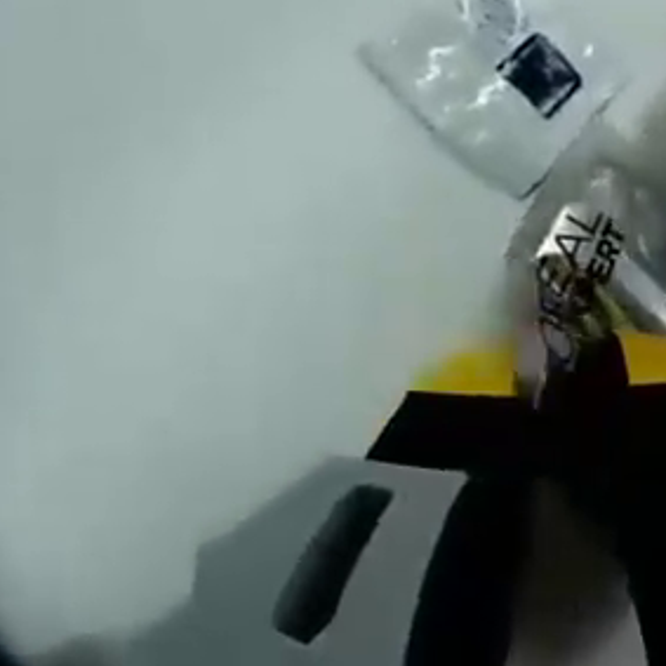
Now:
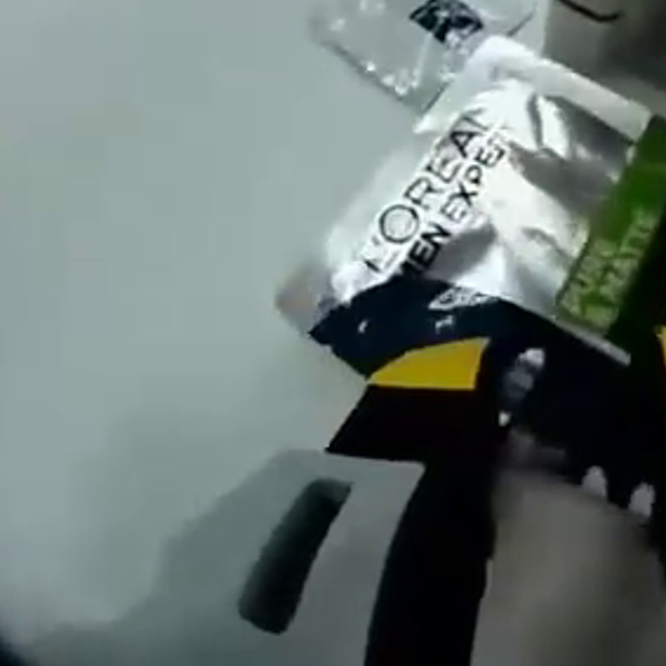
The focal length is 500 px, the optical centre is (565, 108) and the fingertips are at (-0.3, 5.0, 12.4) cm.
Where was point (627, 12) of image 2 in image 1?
out of view
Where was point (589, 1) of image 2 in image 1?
out of view
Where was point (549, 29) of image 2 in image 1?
[653, 108]
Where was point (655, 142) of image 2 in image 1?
out of view
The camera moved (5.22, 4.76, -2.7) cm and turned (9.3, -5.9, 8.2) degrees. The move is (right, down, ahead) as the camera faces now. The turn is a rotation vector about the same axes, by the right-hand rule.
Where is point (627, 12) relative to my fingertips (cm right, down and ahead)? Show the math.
Same point in image 1: out of view, so can't triangulate
Depth by eye ≈ 15.4 cm
Right of the camera = (x − centre x) × depth ÷ focal length = (627 − 565) × 15.4 ÷ 500 = 1.9 cm
Down from the camera = (y − centre y) × depth ÷ focal length = (12 − 108) × 15.4 ÷ 500 = -3.0 cm
Offset = (right, down, depth) − fingertips = (1.9, -3.0, 15.4) − (-0.3, 5.0, 12.4) = (2.2, -8.0, 3.0) cm
Is that point where the fingertips would close? no
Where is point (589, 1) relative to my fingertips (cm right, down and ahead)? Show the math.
Same point in image 1: out of view, so can't triangulate
Depth by eye ≈ 14.8 cm
Right of the camera = (x − centre x) × depth ÷ focal length = (589 − 565) × 14.8 ÷ 500 = 0.7 cm
Down from the camera = (y − centre y) × depth ÷ focal length = (1 − 108) × 14.8 ÷ 500 = -3.2 cm
Offset = (right, down, depth) − fingertips = (0.7, -3.2, 14.8) − (-0.3, 5.0, 12.4) = (1.0, -8.2, 2.4) cm
Is that point where the fingertips would close? no
